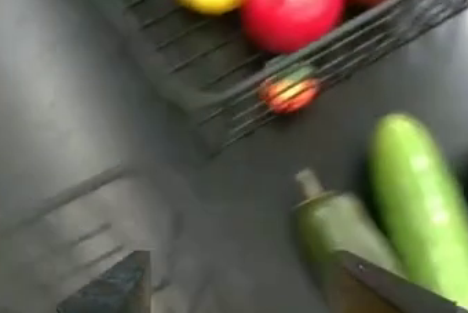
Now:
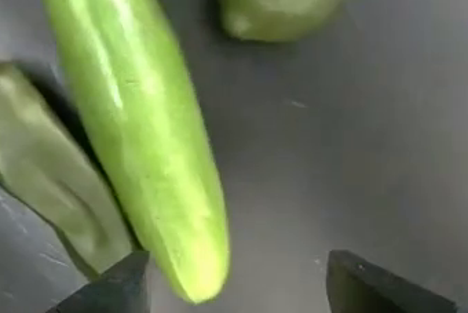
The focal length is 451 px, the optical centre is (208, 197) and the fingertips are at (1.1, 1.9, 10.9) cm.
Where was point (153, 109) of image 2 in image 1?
[452, 227]
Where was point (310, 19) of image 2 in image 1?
out of view
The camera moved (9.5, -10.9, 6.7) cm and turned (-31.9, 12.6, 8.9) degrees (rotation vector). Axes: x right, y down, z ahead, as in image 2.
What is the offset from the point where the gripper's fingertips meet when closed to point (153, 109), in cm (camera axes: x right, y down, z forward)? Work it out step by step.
Match in image 1: (452, 227)
Lens distortion: small
Corrected for the turn = (452, 227) rotated by (31.9, -12.6, -8.9) degrees = (341, -69)
Disparity in x = 341 - 153 = 188 px
Pixels from centre = 341 - 208 = 133 px
Depth = (focal length * move right - pixels from centre * move ahead) / disparity = (451 * 9.5 - 133 * 6.7) / 188 = (4284.5 - 891.1) / 188 = 3393.4 / 188 = 18.1 cm
Right of the camera = (x - centre x) * depth / focal length = (153 - 208) * 18.1 / 451 = -2.2 cm
Down from the camera = (y - centre y) * depth / focal length = (109 - 197) * 18.1 / 451 = -3.5 cm
Offset = (right, down, depth) - fingertips = (-2.2, -3.5, 18.1) - (1.1, 1.9, 10.9) = (-3.3, -5.4, 7.2) cm
Is that point where the fingertips would close? no
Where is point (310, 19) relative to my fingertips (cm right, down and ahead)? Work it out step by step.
Match in image 1: out of view, so can't triangulate
Depth by eye: about 18.6 cm
Right of the camera = (x - centre x) * depth / focal length = (310 - 208) * 18.6 / 451 = 4.2 cm
Down from the camera = (y - centre y) * depth / focal length = (19 - 197) * 18.6 / 451 = -7.3 cm
Offset = (right, down, depth) - fingertips = (4.2, -7.3, 18.6) - (1.1, 1.9, 10.9) = (3.1, -9.2, 7.7) cm
Is that point where the fingertips would close? no
